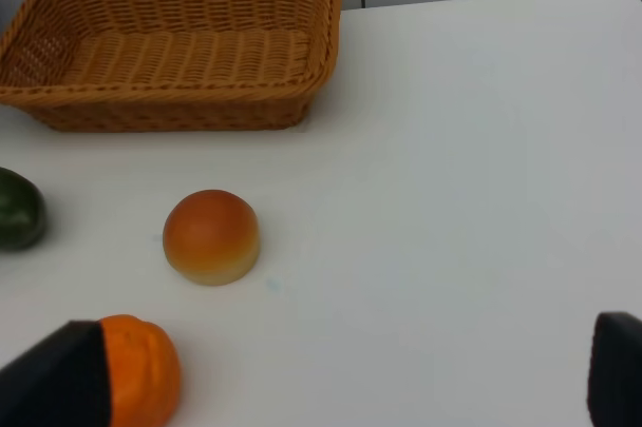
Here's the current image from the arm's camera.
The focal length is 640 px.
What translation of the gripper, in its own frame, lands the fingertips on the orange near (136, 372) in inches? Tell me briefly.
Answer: The orange near (136, 372) is 4.0 inches to the left, 6.0 inches down and 7.2 inches forward.
